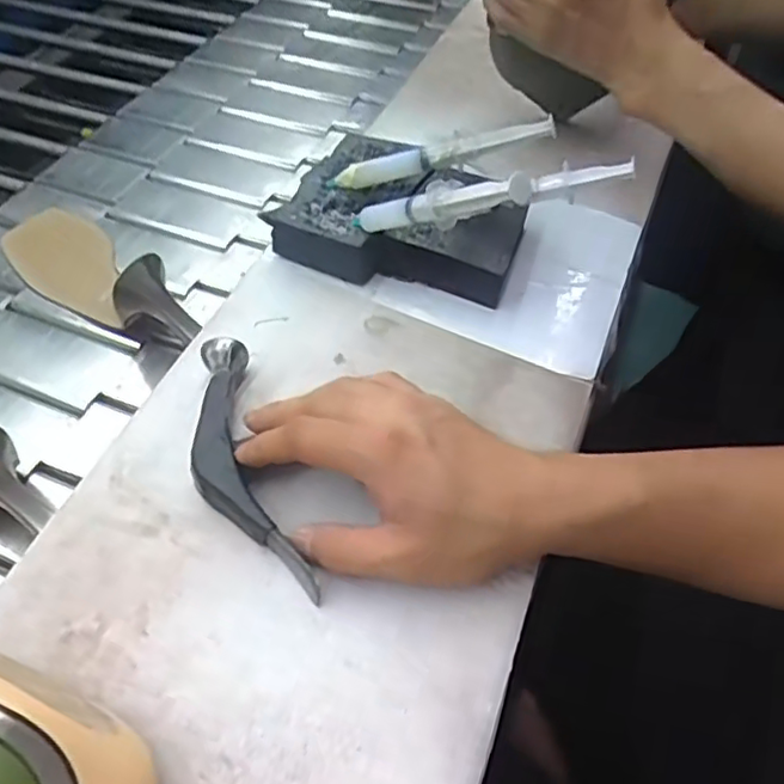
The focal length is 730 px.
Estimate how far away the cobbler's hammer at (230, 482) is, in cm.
39.7
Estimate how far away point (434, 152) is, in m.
0.49
